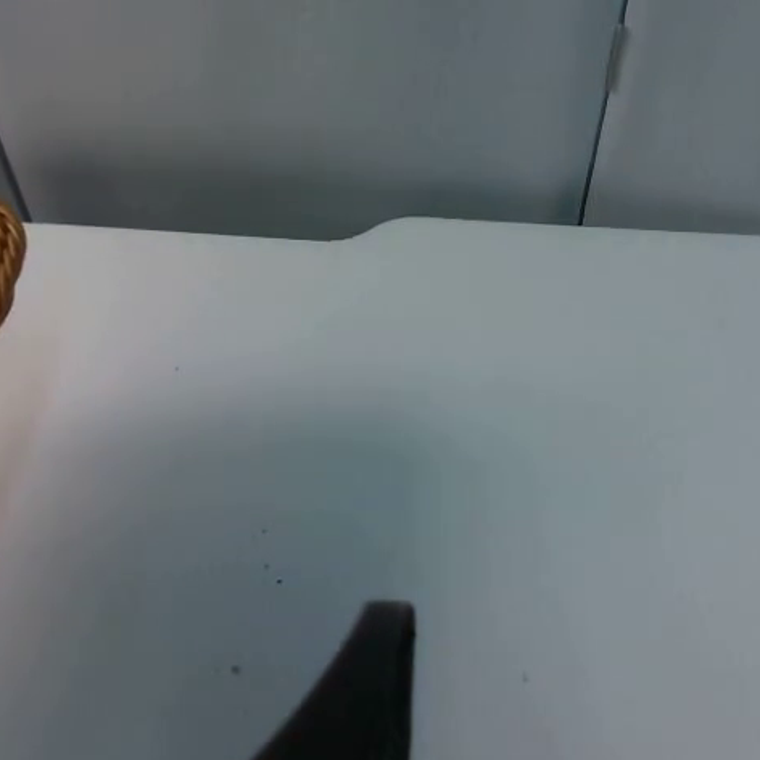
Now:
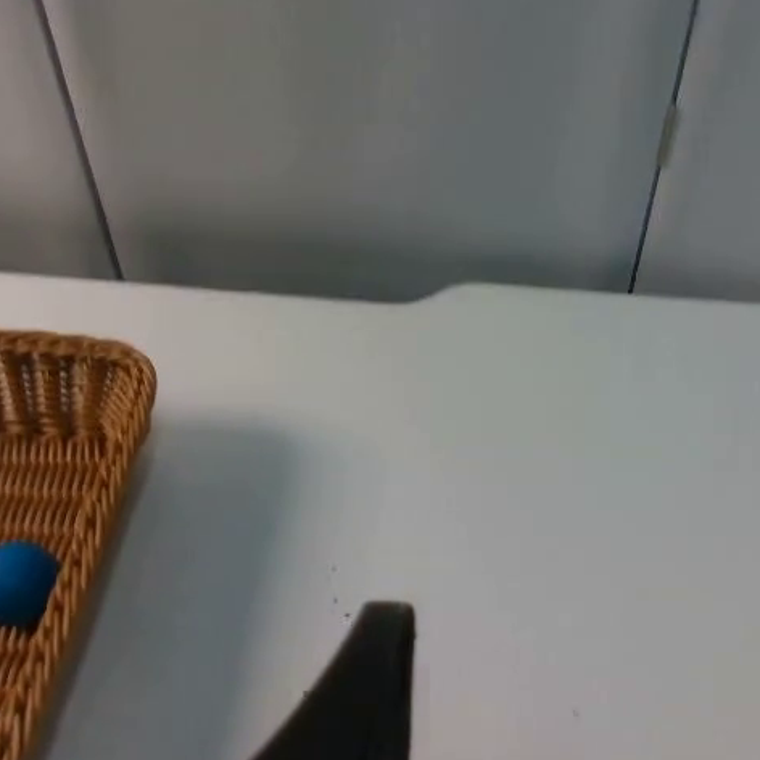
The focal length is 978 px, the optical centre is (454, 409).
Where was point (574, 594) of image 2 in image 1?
[522, 558]
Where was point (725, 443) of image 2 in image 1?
[679, 389]
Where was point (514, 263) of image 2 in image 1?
[455, 196]
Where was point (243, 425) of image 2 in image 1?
[165, 384]
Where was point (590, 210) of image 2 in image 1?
[534, 138]
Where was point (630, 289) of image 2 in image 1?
[579, 220]
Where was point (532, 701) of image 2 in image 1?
[478, 674]
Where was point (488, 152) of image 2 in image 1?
[422, 76]
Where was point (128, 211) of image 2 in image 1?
[30, 147]
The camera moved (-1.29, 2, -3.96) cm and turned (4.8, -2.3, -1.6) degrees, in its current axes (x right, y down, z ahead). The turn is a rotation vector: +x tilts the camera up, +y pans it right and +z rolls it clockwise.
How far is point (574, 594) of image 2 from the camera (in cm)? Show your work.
In image 1: (522, 558)
Lens distortion: small
With the camera's turn undone = (522, 558) rotated by (-4.8, 2.3, 1.6) degrees = (558, 646)
Shift in y = 646 − 594 = 52 px
Pixels from centre = 646 − 409 = 237 px
Depth = (focal length × move down − pixels from centre × move ahead) ÷ shift = (978 × 2 − 237 × (-3.96)) ÷ 52 = (1956 − (-938.52)) ÷ 52 = 2894.52 ÷ 52 = 55.7 cm
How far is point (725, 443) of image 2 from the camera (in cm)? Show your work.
In image 1: (679, 389)
Lens distortion: small
With the camera's turn undone = (679, 389) rotated by (-4.8, 2.3, 1.6) degrees = (721, 478)
Shift in y = 478 − 443 = 35 px
Pixels from centre = 478 − 409 = 69 px
Depth = (focal length × move down − pixels from centre × move ahead) ÷ shift = (978 × 2 − 69 × (-3.96)) ÷ 35 = (1956 − (-273.24)) ÷ 35 = 2229.24 ÷ 35 = 63.7 cm
